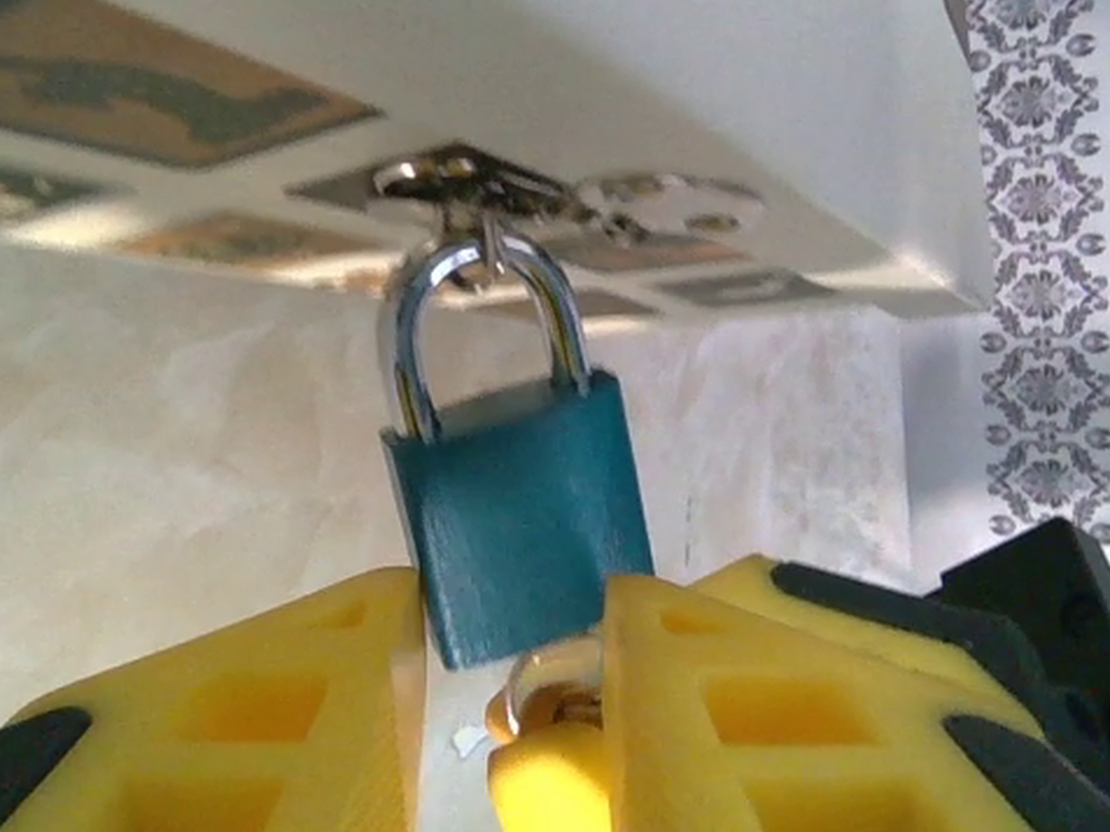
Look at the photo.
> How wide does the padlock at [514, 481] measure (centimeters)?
About 2.4 centimeters.
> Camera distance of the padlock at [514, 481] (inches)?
Its depth is about 3.5 inches.
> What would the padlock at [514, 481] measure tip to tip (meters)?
Looks like 0.041 meters.
